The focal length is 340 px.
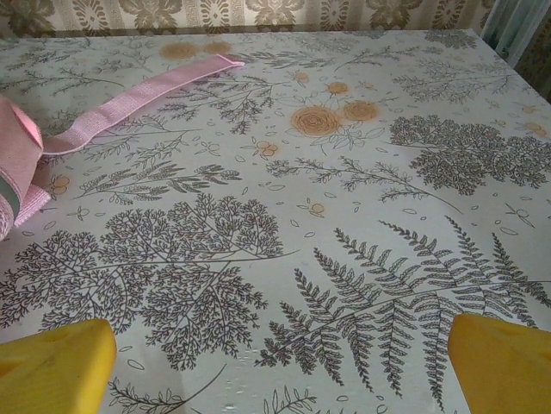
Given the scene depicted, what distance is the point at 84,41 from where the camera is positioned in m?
0.364

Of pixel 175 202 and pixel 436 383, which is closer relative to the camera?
pixel 436 383

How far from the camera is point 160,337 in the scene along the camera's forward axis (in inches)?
6.39

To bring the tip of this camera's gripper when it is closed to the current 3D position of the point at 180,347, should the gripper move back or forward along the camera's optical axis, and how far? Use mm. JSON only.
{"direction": "forward", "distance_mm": 66}

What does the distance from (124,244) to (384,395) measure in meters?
0.158

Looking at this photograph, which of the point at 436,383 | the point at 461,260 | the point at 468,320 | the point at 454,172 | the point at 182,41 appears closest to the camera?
the point at 468,320

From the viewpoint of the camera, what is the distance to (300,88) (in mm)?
307

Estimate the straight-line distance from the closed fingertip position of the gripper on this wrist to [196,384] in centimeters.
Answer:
8.1

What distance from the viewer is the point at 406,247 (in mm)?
197

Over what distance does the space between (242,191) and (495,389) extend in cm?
17.3

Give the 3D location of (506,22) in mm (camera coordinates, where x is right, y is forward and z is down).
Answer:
(269, 391, -216)

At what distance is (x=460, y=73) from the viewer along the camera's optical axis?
12.91 inches

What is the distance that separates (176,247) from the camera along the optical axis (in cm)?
19.5

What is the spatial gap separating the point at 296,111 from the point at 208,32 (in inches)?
8.06

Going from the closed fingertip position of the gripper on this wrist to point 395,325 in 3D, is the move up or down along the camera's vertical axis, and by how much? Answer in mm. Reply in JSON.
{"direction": "down", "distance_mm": 24}

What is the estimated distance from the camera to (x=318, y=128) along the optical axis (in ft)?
0.883

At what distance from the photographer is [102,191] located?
0.224 m

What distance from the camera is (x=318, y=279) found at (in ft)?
0.603

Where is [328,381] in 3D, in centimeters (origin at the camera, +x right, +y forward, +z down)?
(2.3, 15.0, 7.9)

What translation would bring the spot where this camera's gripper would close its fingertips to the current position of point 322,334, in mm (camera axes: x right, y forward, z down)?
(21, 71, 27)

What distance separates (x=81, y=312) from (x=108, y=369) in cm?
9.5

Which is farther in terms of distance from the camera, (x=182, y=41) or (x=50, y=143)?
(x=182, y=41)

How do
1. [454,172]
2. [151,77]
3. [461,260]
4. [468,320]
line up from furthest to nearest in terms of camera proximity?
1. [151,77]
2. [454,172]
3. [461,260]
4. [468,320]

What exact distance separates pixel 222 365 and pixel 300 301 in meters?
0.049

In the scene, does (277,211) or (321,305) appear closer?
(321,305)

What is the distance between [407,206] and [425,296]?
63 mm

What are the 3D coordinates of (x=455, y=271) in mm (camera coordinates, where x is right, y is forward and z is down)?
(100, 187, 36)
